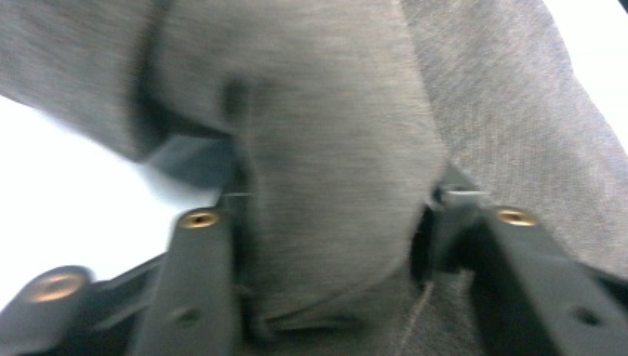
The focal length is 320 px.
Distance of the cloth near (332, 149) from the lens? Reply in plain English.
=> It's roughly 0.081 m from the lens.
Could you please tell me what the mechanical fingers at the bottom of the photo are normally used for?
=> They are normally used for gripping and picking up objects.
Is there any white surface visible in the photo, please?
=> Yes, there is a bright white surface visible in the photo.
Would the spot at (333, 117) be farther from the viewpoint than the spot at (76, 304)? (Y/N)
=> Y
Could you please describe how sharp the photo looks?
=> Rather blurry, especially in the foreground.
